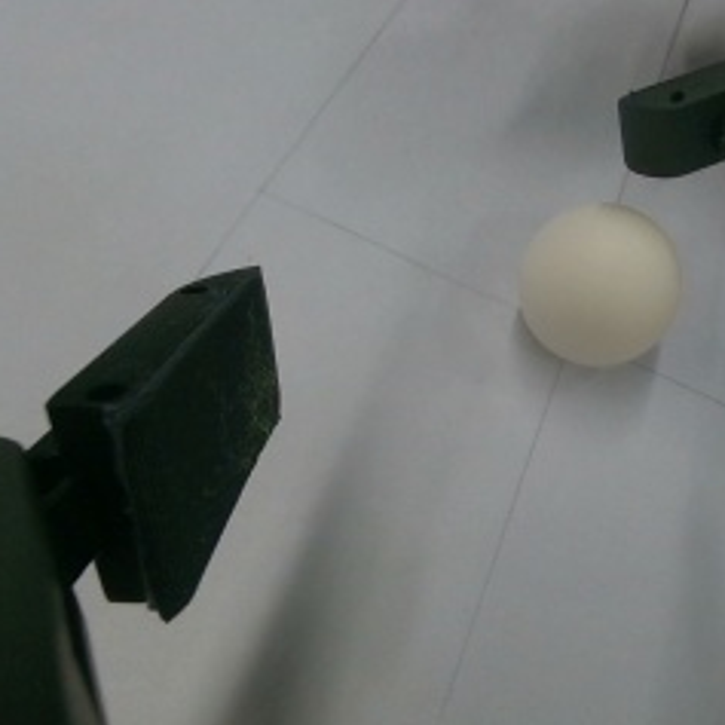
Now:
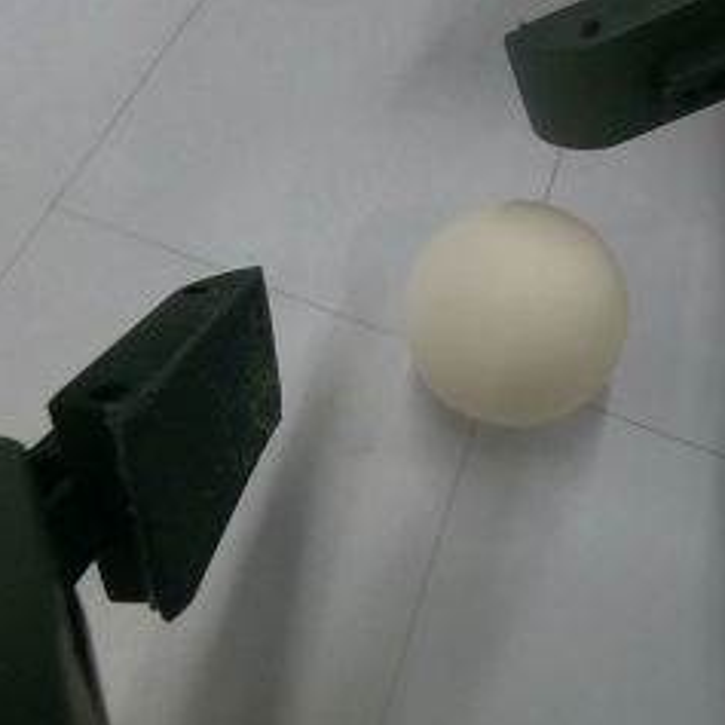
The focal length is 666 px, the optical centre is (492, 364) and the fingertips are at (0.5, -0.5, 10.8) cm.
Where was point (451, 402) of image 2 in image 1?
[550, 345]
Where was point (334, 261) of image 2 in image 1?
[459, 245]
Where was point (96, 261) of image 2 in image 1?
[292, 232]
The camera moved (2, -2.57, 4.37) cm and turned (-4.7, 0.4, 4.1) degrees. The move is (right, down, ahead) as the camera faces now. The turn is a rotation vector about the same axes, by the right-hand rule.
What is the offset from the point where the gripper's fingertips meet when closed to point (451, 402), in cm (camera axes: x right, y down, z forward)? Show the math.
Match in image 1: (550, 345)
Lens distortion: small
Without the rotation = (550, 345) rotated by (4.7, -0.4, -4.1) degrees = (542, 286)
Shift in y = 286 - 402 = -116 px
Pixels from centre = 286 - 364 = -78 px
Depth = (focal length * move down - pixels from centre * move ahead) / shift = (666 * (-2.57) - (-78) * 4.37) / (-116) = (-1711.62 - (-340.86)) / (-116) = -1370.76 / (-116) = 11.8 cm
Right of the camera = (x - centre x) * depth / focal length = (451 - 492) * 11.8 / 666 = -0.7 cm
Down from the camera = (y - centre y) * depth / focal length = (402 - 364) * 11.8 / 666 = 0.7 cm
From the fingertips = (right, down, depth) - fingertips = (-0.7, 0.7, 11.8) - (0.5, -0.5, 10.8) = (-1.2, 1.2, 1.0) cm
If I closed now, would that point be between the fingertips? maybe
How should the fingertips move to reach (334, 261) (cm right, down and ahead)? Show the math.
Match in image 1: (459, 245)
Lens distortion: small
Without the rotation = (459, 245) rotated by (4.7, -0.4, -4.1) degrees = (443, 191)
Shift in x = 443 - 334 = 109 px
Pixels from centre = 443 - 492 = -49 px
Depth = (focal length * move right - pixels from centre * move ahead) / shift = (666 * 2 - (-49) * 4.37) / 109 = (1332 - (-214.13)) / 109 = 1546.13 / 109 = 14.2 cm
Right of the camera = (x - centre x) * depth / focal length = (334 - 492) * 14.2 / 666 = -3.4 cm
Down from the camera = (y - centre y) * depth / focal length = (261 - 364) * 14.2 / 666 = -2.2 cm
From the fingertips = (right, down, depth) - fingertips = (-3.4, -2.2, 14.2) - (0.5, -0.5, 10.8) = (-3.9, -1.7, 3.4) cm
If I closed now, would that point be between the fingertips? no
